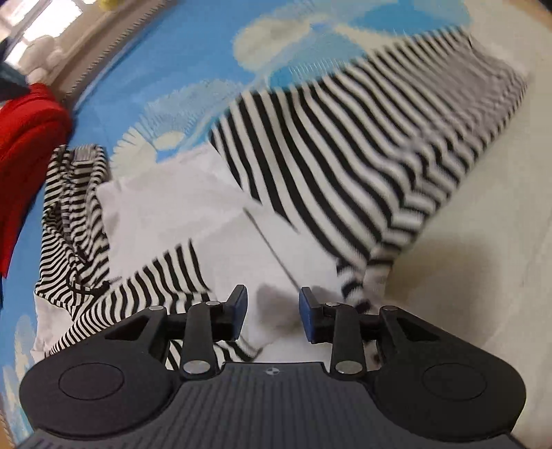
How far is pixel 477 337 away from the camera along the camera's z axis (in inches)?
5.08

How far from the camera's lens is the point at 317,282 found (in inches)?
7.25

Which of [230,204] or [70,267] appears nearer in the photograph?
[230,204]

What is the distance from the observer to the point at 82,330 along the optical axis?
0.254 metres

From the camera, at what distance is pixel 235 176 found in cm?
23.7

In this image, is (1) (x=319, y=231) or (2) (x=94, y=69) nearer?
(1) (x=319, y=231)

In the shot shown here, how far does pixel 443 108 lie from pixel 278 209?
0.626ft

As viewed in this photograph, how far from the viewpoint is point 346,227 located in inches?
7.38

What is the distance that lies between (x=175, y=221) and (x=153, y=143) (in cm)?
14.8

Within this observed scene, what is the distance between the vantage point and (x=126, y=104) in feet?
1.345

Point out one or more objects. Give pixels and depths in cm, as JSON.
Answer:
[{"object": "striped garment", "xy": [331, 165], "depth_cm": 20.8}]

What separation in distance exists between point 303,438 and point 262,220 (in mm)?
189

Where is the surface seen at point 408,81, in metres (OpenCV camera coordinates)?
(0.141, -0.157, 0.209)

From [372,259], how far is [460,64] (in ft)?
0.852

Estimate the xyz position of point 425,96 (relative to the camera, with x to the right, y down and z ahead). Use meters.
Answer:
(0.151, -0.135, 0.198)

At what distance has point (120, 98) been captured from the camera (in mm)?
434

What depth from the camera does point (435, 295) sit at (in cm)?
15.1

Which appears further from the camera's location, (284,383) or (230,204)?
(230,204)
